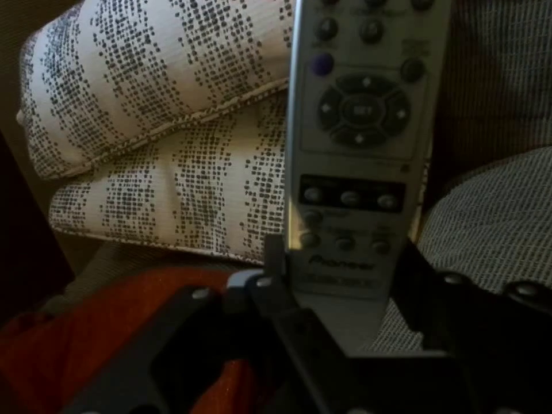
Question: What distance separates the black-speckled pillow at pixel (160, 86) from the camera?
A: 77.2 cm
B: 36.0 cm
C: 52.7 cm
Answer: C

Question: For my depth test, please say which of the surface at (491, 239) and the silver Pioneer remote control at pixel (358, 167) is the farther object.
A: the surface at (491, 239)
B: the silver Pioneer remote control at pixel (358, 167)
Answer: A

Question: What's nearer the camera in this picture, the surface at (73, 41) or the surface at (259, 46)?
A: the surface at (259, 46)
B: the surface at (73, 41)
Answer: A

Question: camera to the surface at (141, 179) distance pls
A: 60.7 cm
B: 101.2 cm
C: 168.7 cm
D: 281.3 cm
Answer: A

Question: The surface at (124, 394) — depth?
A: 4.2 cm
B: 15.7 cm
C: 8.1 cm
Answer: C

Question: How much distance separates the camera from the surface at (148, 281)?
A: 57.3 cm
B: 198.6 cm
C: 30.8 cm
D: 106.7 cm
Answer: A

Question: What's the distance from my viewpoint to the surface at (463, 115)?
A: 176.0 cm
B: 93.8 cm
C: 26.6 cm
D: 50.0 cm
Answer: D

